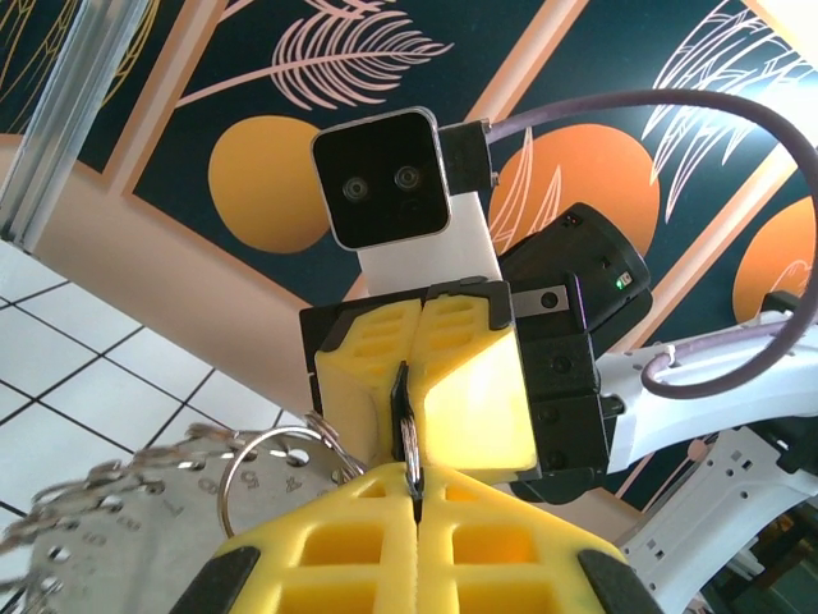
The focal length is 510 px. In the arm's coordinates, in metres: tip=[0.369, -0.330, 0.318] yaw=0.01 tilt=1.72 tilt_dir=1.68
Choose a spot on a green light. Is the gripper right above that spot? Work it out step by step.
Green light: at (621, 276)
Going straight down, the gripper lands: below the image
Error right in the image: about 0.080 m
Error up in the image: about 0.153 m
Image right, in the arm's axes = (cos(yaw), sin(yaw)) = (cos(0.01), sin(0.01)) = (1.000, 0.010)
Image up, in the arm's axes = (-sin(yaw), cos(yaw)) = (-0.010, 1.000)
Move = error right * image right + error up * image up = 0.080 * (1.000, 0.010) + 0.153 * (-0.010, 1.000) = (0.078, 0.154) m
New position = tip + move = (0.369, -0.330) + (0.078, 0.154) = (0.447, -0.176) m
Distance to move = sqrt(0.078^2 + 0.154^2) = 0.173 m
Lined up (within 0.02 m)? 0.173 >= 0.02, so no
